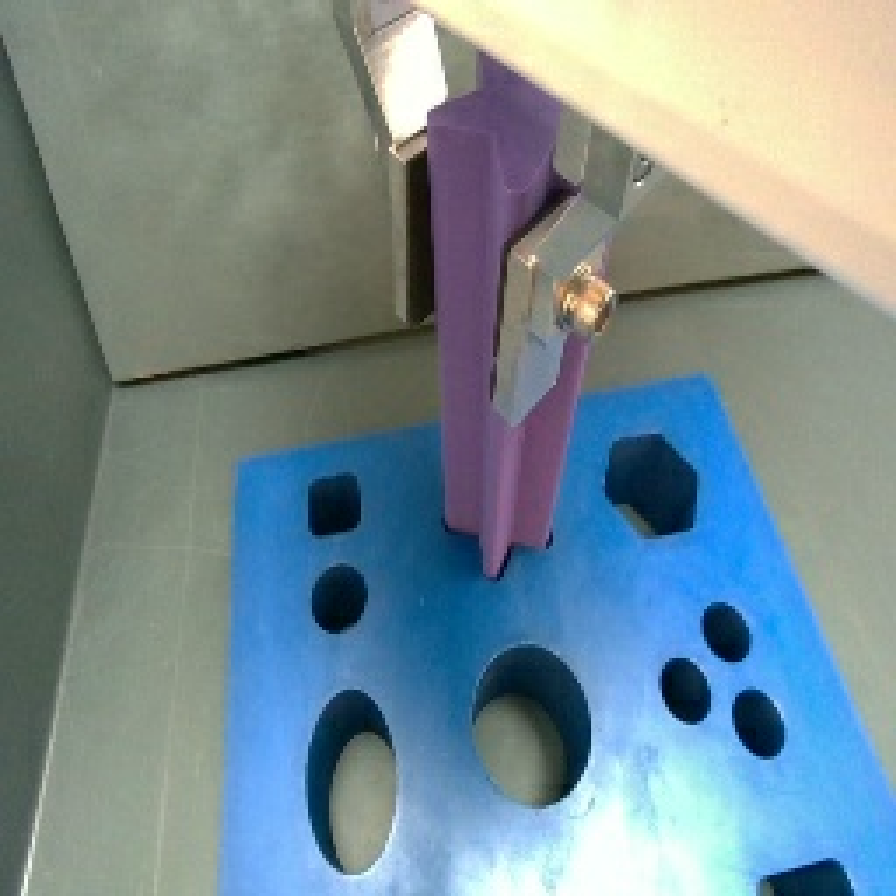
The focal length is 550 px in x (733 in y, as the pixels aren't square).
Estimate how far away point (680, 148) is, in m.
0.068
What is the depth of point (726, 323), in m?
0.350
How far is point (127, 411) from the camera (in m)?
0.324
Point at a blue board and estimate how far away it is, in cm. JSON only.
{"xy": [666, 631], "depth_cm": 21.8}
